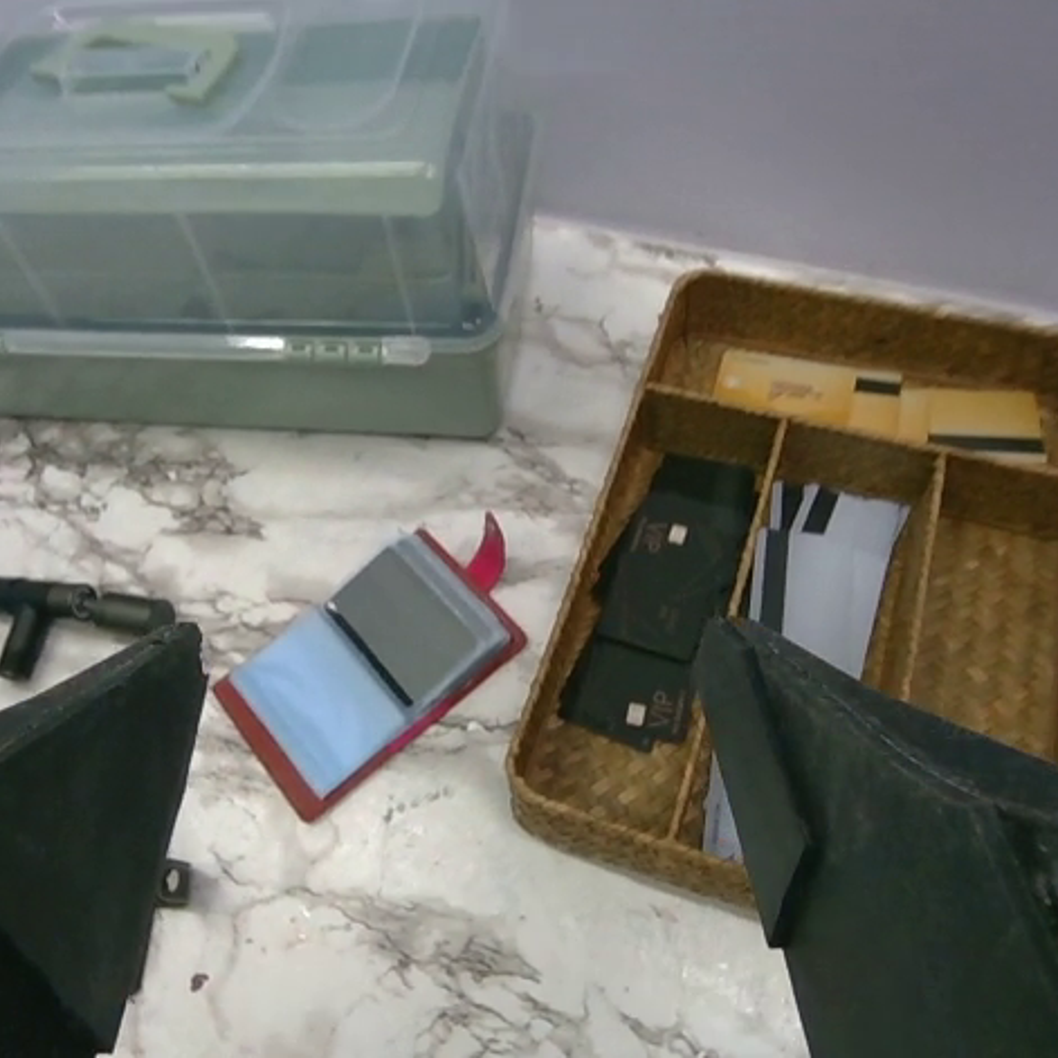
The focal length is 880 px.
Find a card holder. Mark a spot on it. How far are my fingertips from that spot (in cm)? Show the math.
Where the fingertips would meet: at (457, 641), depth ≈ 14.9 cm
Card holder: at (374, 663), depth ≈ 50.0 cm
Ahead = object depth - fingertip depth = 50.0 - 14.9 = 35.1 cm
Right of the fingertips ≈ -6.1 cm
Down from the fingertips ≈ 5.9 cm
Total distance = √(ahead² + right² + down²) = √(35.1² + (-6.1)² + 5.9²) = 36.1 cm
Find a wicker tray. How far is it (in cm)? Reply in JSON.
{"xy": [991, 625], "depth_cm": 48.1}
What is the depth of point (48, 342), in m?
0.529
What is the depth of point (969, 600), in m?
0.490
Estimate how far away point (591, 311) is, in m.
0.638
